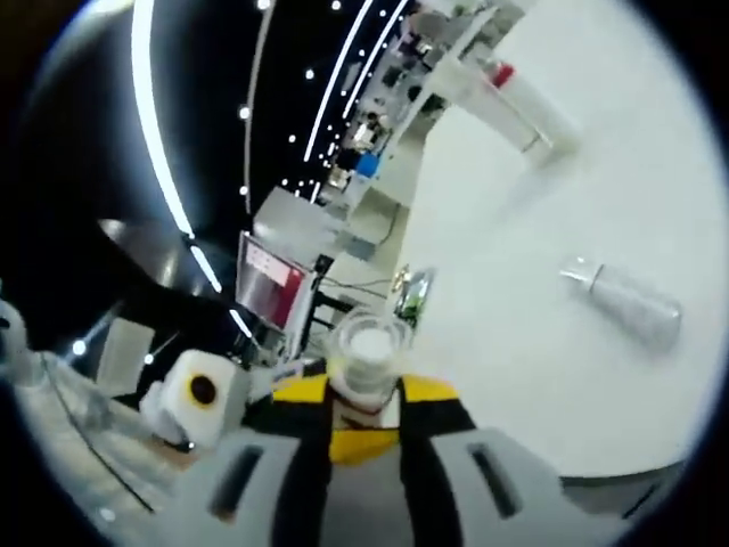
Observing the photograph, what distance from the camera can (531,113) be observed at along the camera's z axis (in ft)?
0.583

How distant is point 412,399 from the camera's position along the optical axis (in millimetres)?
88

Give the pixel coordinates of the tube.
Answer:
[636, 309]

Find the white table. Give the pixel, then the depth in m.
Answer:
(535, 228), 0.221 m

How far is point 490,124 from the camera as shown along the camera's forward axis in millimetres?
227

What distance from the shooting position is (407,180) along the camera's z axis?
2786 millimetres

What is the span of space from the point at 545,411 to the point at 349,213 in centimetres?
380.2

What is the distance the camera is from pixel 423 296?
0.419 metres

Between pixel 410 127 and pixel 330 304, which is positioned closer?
pixel 330 304

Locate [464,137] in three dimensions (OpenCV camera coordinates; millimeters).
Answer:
(271, -369, 539)

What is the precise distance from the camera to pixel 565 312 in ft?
0.492

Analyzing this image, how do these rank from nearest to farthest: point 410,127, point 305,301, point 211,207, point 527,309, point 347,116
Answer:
1. point 527,309
2. point 305,301
3. point 410,127
4. point 211,207
5. point 347,116

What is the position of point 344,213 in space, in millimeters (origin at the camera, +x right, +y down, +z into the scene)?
(-355, -1003, 4028)

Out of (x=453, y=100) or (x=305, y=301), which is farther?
(x=305, y=301)

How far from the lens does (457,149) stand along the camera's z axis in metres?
0.554

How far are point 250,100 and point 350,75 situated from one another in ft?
10.371

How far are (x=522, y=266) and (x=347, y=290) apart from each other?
1913 mm

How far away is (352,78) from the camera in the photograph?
409.3 centimetres

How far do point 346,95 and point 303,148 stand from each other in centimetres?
169.5
